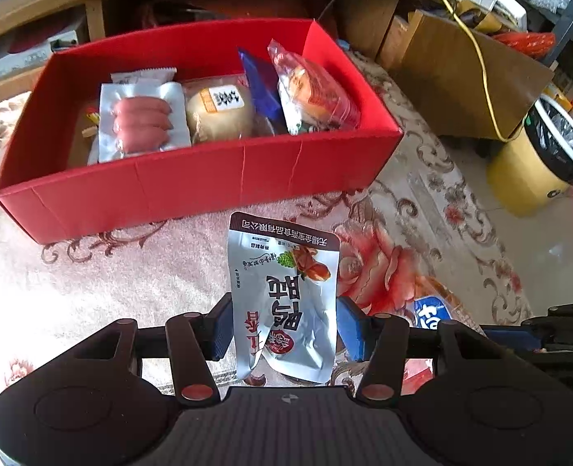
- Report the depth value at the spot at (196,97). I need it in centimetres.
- I'd say 22.1 centimetres.
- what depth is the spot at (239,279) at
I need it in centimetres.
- 14.7 centimetres, roughly.
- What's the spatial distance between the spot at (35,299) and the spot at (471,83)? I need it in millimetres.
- About 639 millimetres apart.
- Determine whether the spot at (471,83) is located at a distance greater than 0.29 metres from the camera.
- yes
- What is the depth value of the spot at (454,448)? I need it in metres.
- Its depth is about 0.038 metres.
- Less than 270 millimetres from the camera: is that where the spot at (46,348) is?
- yes
